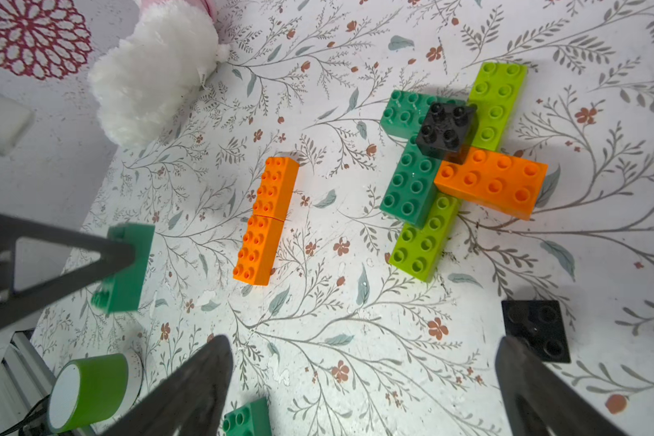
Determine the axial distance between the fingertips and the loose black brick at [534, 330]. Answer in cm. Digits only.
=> 5.4
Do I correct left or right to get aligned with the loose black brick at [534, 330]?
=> right
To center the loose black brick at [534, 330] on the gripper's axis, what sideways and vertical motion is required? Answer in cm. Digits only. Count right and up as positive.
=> 10.1, -5.4
